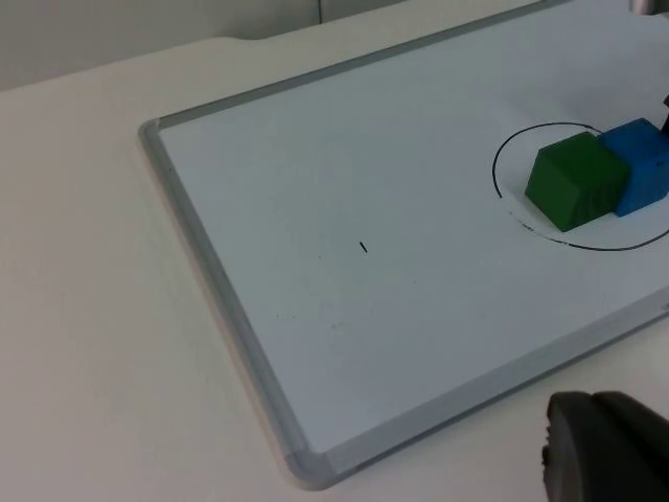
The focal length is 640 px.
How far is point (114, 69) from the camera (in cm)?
68.9
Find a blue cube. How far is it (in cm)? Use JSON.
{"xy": [638, 141], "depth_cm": 49.9}
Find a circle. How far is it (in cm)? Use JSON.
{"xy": [609, 232], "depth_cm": 50.8}
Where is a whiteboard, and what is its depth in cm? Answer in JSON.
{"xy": [391, 295], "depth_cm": 47.6}
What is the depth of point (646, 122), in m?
0.513
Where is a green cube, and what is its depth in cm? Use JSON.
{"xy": [577, 183], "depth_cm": 47.6}
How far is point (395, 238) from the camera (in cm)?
51.2
